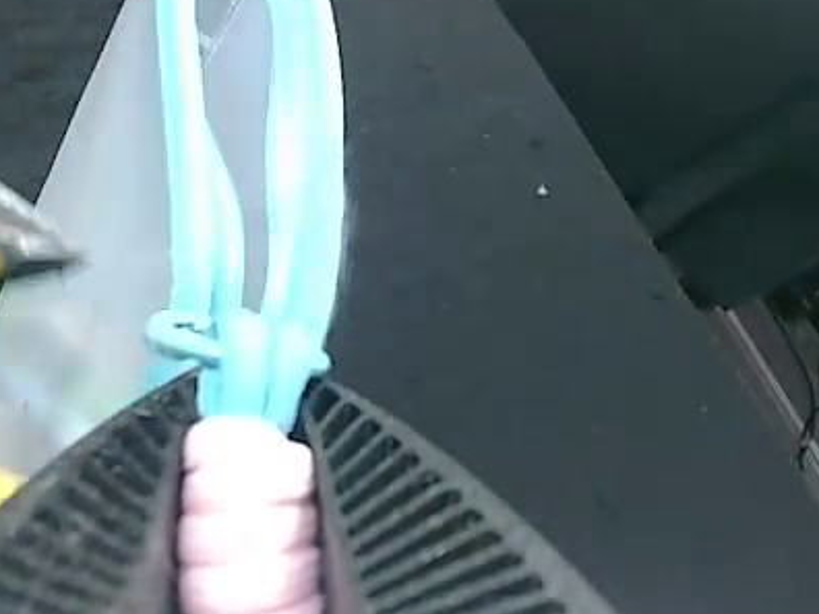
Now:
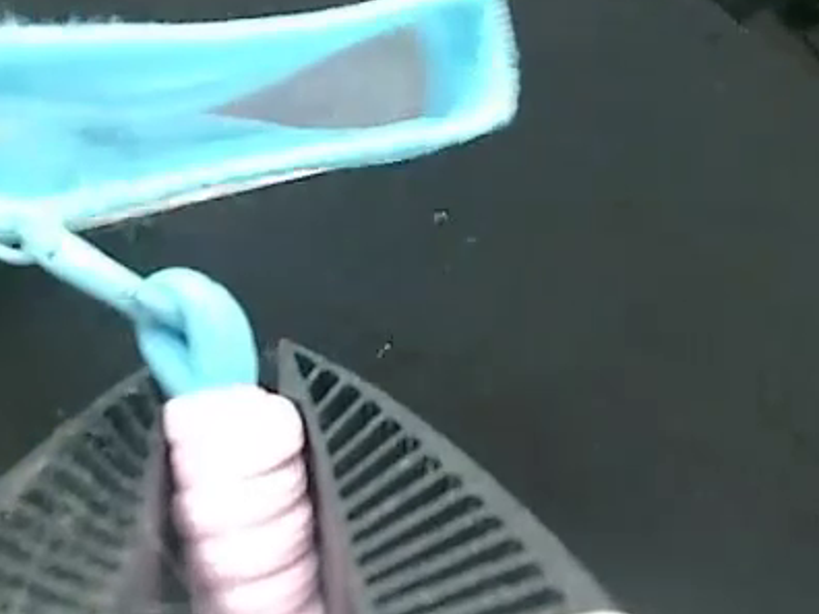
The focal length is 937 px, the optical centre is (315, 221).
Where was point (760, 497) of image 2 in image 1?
out of view
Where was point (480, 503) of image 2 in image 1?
on the gripper
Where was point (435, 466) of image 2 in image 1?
on the gripper
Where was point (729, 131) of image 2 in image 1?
[688, 454]
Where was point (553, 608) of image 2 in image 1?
on the gripper
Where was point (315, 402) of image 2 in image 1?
on the gripper
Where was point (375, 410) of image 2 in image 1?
on the gripper
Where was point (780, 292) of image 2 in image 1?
out of view
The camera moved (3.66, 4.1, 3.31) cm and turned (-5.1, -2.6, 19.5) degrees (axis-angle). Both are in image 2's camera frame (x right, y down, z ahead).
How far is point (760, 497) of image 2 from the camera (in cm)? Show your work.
In image 1: out of view, so can't triangulate
Estimated depth: about 32.5 cm
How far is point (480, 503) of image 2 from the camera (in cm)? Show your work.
In image 1: it moves with the camera, so can't triangulate
Estimated depth: about 9.9 cm
